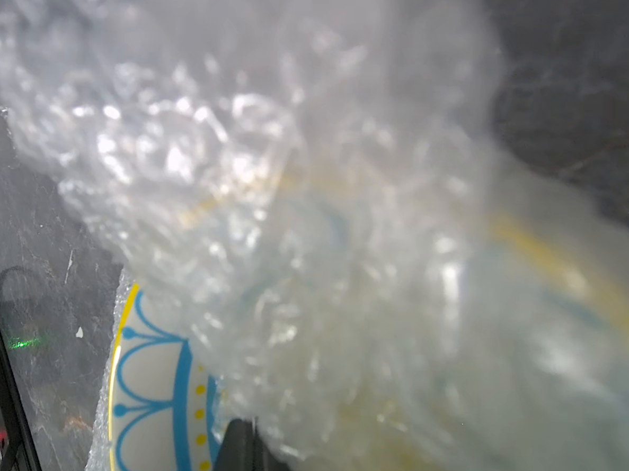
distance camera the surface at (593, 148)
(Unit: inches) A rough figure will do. 3
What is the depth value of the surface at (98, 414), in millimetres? 201
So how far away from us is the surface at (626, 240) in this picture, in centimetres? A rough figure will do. 8
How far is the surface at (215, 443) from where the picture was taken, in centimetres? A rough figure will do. 10
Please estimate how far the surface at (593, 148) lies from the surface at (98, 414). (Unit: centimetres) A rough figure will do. 25
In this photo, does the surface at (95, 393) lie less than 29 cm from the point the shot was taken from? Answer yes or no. Yes
